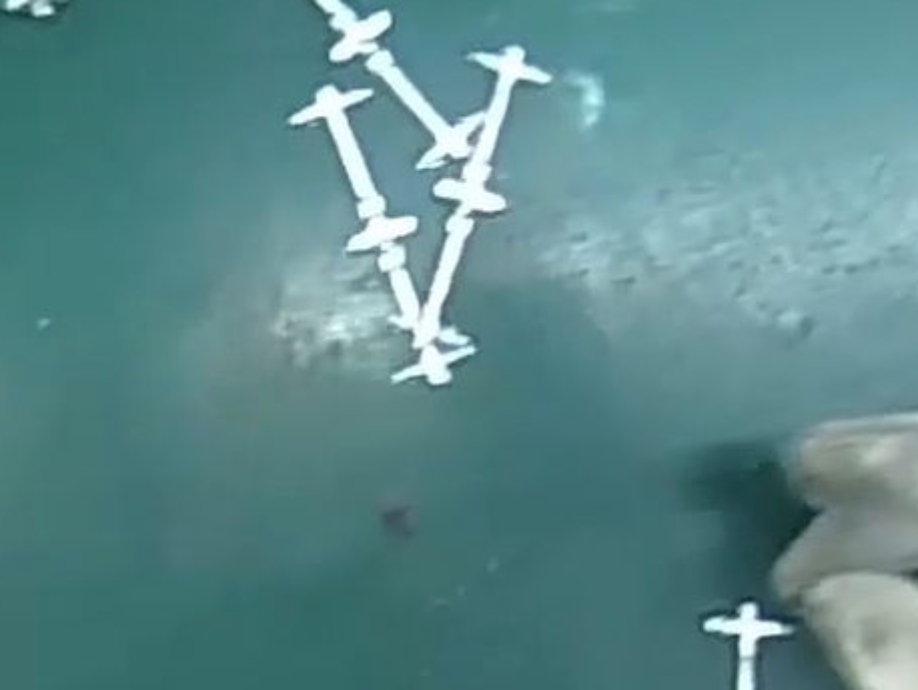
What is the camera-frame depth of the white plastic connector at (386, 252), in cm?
36.7
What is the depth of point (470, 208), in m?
0.365
